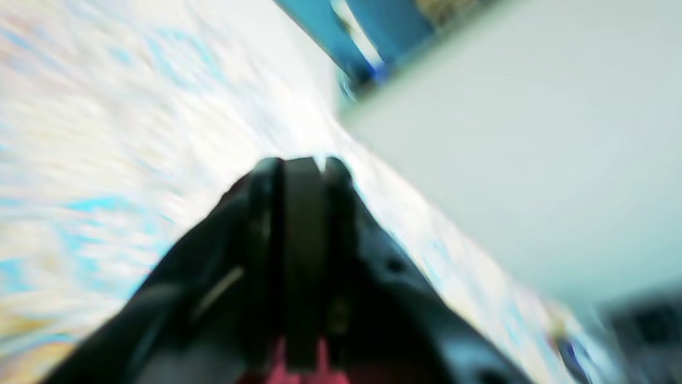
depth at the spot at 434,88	28.6 in
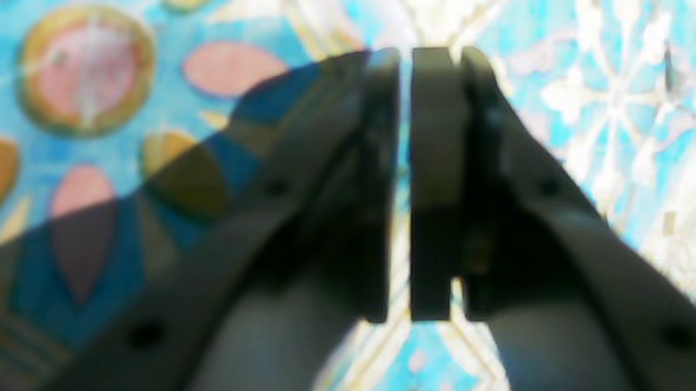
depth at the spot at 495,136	3.5 in
